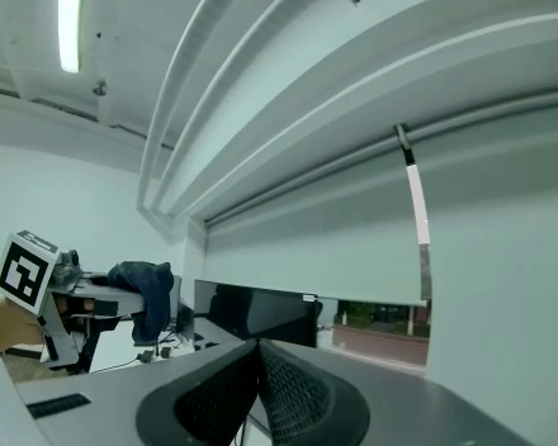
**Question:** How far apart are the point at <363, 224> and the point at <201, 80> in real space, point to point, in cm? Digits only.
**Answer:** 222.7

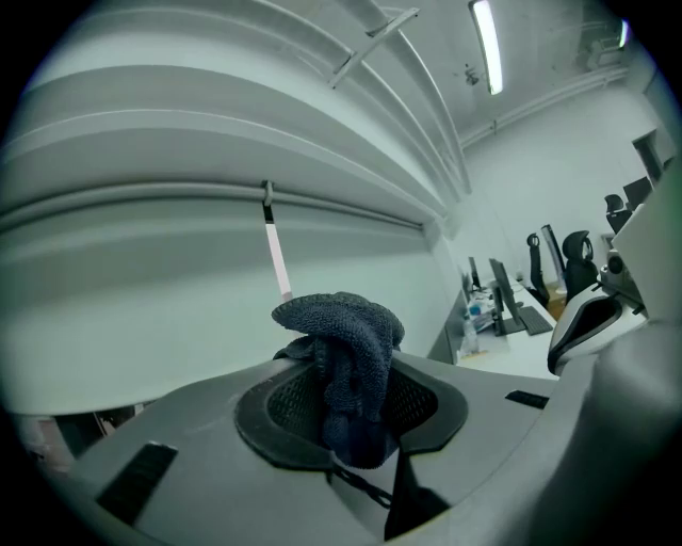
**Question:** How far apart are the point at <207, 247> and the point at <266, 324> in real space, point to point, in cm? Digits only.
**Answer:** 30.3

